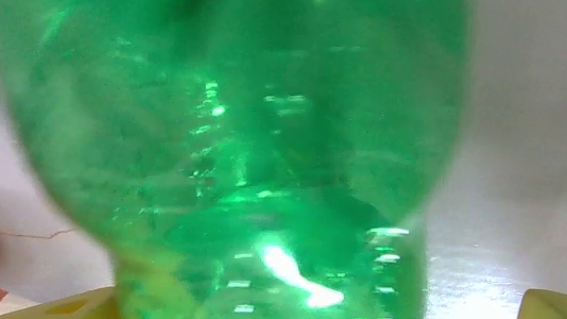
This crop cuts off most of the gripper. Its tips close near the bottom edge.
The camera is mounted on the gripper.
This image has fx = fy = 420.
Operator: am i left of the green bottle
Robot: no
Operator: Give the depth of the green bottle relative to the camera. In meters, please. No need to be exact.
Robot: 0.07
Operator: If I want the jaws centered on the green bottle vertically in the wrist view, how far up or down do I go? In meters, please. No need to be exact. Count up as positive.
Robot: 0.05
